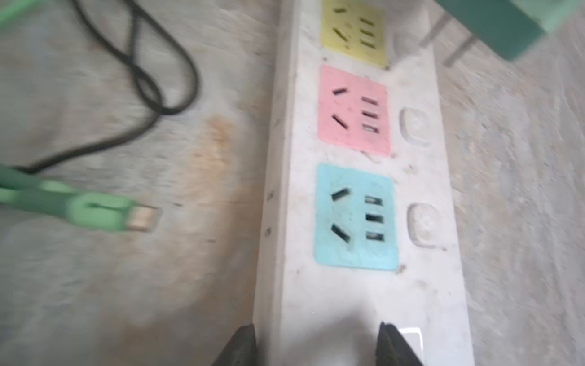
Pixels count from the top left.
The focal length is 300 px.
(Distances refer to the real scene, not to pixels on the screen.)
The spot at (261, 304) and the spot at (93, 72): distance? No need to be exact. Tell me briefly. It's about 4 in.
What's the distance from my viewpoint to the spot at (304, 347)? No need to be exact. Tell me briefly. About 4 in.
Work out how far the spot at (259, 324) is from the camera's viewpoint. No need to be exact. Tell me briefly. Approximately 4 in.
In terms of depth, which comes first from the camera: the spot at (93, 72) or the spot at (520, 53)? Tell me briefly. That would be the spot at (520, 53).
How far from the camera would you say the spot at (131, 307) is? No need to be exact. Tell me briefly. Close to 4 in.
Depth estimate for the spot at (261, 304), please. No need to be exact. Tell me briefly. Looks like 4 in.
Can you tell how far the spot at (151, 240) is from the camera? No need to be exact. Tell me briefly. The camera is 5 in from the spot at (151, 240).
Now find how far the spot at (520, 53) is from the spot at (151, 240). No need to be exact. Tell me briefly. They're about 6 in apart.
